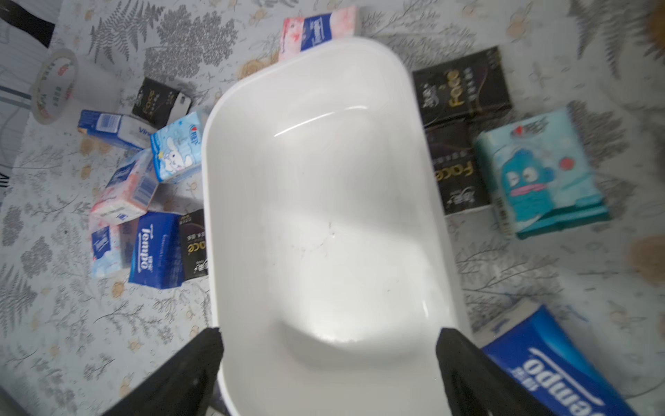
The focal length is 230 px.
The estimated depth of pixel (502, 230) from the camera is 0.174 m.
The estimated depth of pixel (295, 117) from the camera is 0.227 m.
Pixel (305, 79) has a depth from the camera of 0.188 m.
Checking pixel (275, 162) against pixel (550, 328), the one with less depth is pixel (550, 328).
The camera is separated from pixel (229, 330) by 0.171 m.
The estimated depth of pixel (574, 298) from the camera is 0.163 m.
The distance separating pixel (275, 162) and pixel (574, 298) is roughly 0.259 m.
